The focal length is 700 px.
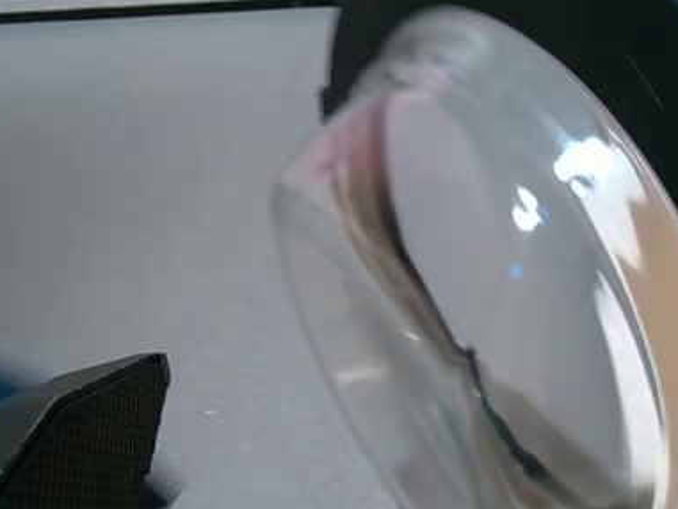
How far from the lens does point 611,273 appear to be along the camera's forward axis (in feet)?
0.683

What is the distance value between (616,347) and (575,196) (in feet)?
0.162

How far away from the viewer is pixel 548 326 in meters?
0.232

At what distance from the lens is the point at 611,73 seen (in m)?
0.213

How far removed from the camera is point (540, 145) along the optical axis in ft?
0.741

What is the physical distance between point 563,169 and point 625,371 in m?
0.067

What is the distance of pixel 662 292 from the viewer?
0.673 ft

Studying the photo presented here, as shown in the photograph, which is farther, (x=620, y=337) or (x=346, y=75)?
(x=346, y=75)

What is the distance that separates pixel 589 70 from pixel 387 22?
131 mm

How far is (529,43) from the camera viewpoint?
0.235 meters

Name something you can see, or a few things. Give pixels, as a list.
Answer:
- round glass door (525, 312)

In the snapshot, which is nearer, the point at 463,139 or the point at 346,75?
the point at 463,139

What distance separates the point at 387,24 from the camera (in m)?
0.328

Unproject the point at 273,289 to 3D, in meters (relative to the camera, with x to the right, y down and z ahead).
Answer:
(-0.087, 0.048, 0.959)

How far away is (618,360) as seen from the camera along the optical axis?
8.35 inches

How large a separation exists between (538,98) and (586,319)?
0.243ft

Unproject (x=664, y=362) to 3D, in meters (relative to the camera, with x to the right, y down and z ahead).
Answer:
(0.102, 0.034, 0.208)
